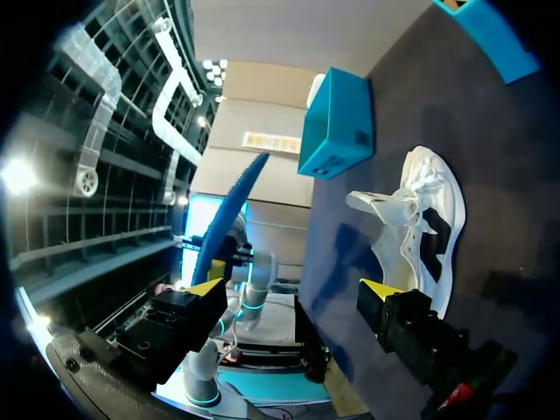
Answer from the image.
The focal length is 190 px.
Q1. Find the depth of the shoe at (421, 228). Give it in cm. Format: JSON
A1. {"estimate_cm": 19.1}

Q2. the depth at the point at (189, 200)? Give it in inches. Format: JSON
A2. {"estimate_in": 69.4}

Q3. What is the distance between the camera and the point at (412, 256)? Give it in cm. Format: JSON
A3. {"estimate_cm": 18.0}

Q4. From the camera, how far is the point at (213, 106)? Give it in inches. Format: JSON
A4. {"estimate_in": 203.0}

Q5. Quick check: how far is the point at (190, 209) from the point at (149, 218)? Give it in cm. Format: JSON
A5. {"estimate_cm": 440.2}

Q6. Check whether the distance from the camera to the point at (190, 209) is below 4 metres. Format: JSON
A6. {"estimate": true}

